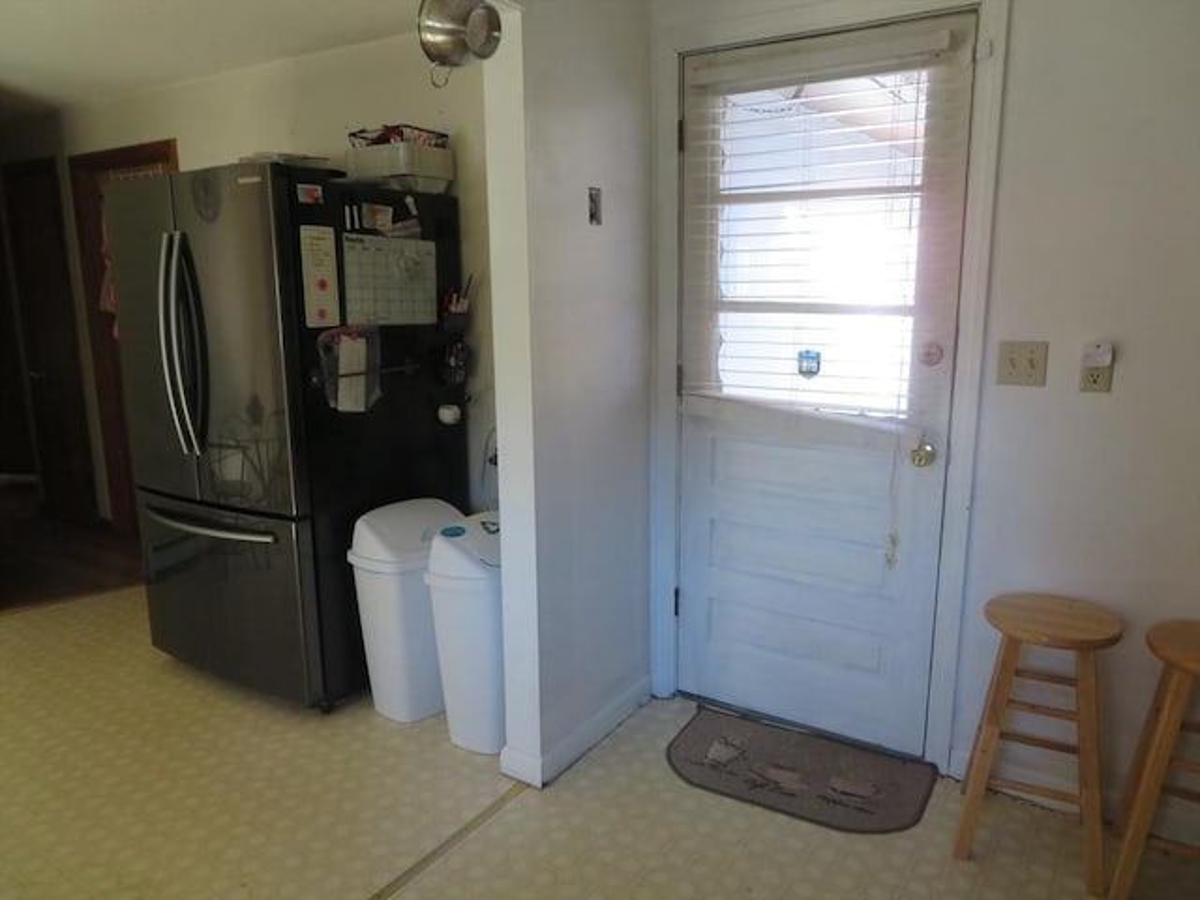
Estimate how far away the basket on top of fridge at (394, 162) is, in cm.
279.3
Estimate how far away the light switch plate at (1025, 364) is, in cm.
208.2
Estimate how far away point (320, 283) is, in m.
2.496
